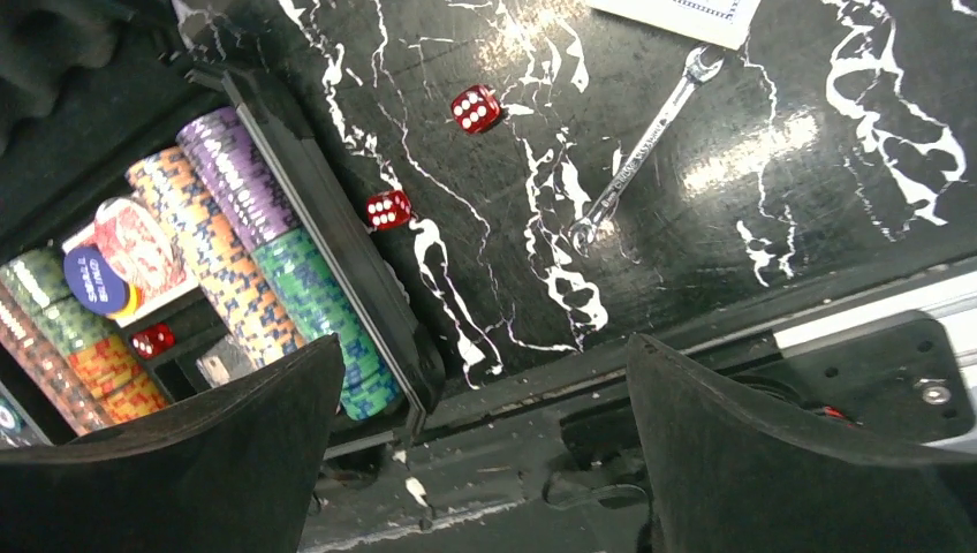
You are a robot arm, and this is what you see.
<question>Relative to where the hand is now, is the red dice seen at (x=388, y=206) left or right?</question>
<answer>left</answer>
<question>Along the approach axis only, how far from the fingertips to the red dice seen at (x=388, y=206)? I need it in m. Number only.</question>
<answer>0.121</answer>
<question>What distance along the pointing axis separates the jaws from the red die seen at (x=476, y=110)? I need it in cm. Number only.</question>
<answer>14.3</answer>
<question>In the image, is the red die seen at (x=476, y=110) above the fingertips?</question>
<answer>yes</answer>
